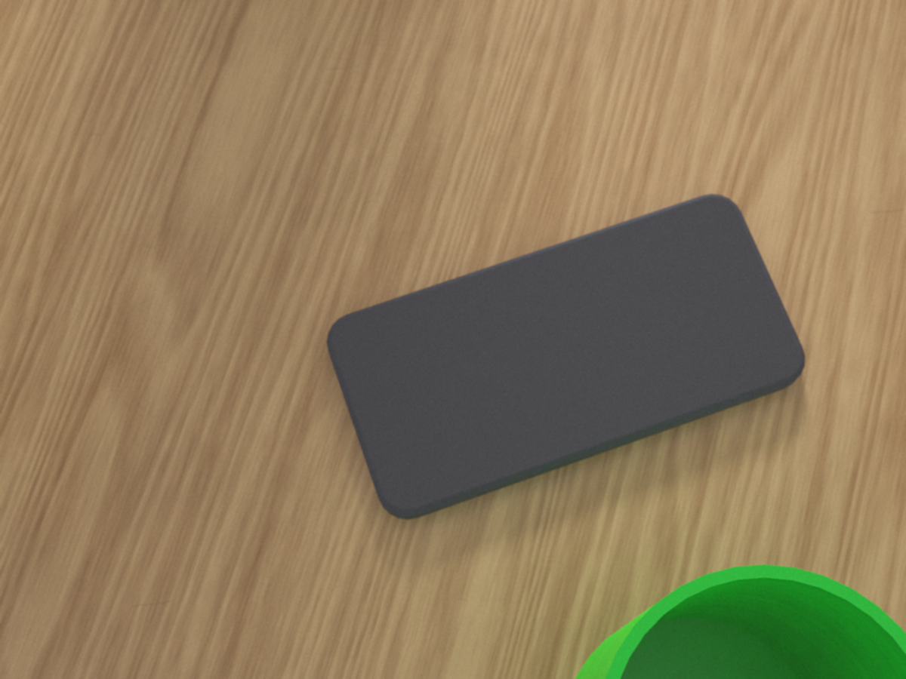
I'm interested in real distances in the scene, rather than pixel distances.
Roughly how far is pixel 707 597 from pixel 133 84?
0.863 ft

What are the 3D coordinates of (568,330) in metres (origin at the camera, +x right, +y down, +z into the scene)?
(0.037, -0.003, 0.420)

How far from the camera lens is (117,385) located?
0.424 m

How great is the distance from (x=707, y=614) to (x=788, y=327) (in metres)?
0.097

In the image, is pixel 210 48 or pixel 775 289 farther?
pixel 210 48

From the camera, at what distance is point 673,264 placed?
42.7cm

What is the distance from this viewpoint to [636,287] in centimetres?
42.5

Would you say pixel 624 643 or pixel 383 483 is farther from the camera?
pixel 383 483

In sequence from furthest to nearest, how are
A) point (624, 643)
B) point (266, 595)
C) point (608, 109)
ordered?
point (608, 109) > point (266, 595) > point (624, 643)

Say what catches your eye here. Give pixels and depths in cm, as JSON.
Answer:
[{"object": "phone", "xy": [562, 354], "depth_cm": 41.8}]

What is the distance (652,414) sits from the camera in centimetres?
41.2

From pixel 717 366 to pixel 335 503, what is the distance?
0.128m

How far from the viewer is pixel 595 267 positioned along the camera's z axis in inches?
16.80

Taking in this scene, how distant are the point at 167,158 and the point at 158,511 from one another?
12.1 centimetres

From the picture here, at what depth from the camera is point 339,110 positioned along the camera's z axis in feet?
1.485

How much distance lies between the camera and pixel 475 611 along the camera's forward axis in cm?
40.2

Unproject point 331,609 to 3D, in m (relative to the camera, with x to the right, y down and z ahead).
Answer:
(-0.037, 0.083, 0.403)

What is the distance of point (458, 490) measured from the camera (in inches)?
15.95
